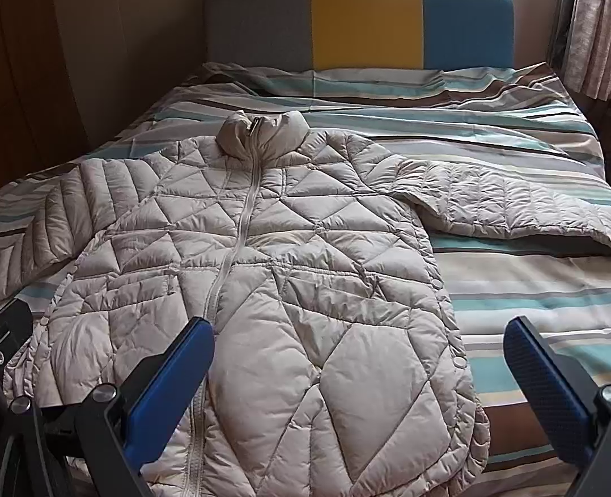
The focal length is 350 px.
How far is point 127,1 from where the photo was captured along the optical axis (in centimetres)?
116.1

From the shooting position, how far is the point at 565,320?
0.344 metres

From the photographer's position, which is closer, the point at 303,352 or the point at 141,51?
the point at 303,352

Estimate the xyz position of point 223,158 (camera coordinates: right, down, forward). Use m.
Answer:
(-0.153, -0.161, 0.613)

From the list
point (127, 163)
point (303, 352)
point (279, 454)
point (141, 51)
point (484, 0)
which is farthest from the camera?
point (141, 51)

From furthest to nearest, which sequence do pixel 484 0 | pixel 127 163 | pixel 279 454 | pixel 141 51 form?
pixel 141 51, pixel 484 0, pixel 127 163, pixel 279 454

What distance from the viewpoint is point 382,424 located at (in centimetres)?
25.7

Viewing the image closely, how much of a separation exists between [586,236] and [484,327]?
11.37 inches

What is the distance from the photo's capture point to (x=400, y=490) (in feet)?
0.724

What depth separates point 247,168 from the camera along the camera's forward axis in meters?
0.596

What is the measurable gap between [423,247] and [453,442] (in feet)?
0.834

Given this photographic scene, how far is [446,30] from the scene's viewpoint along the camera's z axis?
38.05 inches

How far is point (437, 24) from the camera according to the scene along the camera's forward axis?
959 mm

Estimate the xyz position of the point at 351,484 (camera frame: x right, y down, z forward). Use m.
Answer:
(0.028, 0.187, 0.229)

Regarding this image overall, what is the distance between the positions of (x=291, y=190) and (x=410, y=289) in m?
0.259

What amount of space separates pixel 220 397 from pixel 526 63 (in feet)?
5.754

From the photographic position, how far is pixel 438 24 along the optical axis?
95.7 centimetres

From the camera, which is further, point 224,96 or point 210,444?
point 224,96

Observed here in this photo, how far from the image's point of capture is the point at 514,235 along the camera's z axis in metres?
0.444

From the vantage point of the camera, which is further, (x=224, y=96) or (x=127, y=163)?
(x=224, y=96)

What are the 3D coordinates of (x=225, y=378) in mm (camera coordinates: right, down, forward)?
(-74, 115, 290)

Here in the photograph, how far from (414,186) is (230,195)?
0.937 feet

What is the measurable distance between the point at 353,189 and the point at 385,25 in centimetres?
81.4
